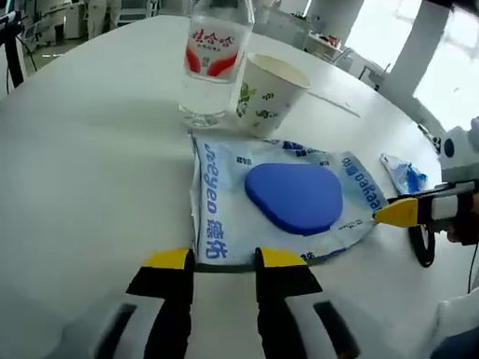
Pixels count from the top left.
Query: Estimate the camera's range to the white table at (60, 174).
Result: By my estimate, the white table is 13.1 cm from the camera.
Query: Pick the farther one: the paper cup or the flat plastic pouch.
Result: Comparing how far the paper cup and the flat plastic pouch are from the camera, the farther is the paper cup.
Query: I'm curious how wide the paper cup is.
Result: A grasp on the paper cup requires a jaw opening of about 5.9 cm.
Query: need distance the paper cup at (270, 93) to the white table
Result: The direct distance between the paper cup and the white table works out to 21.1 cm.
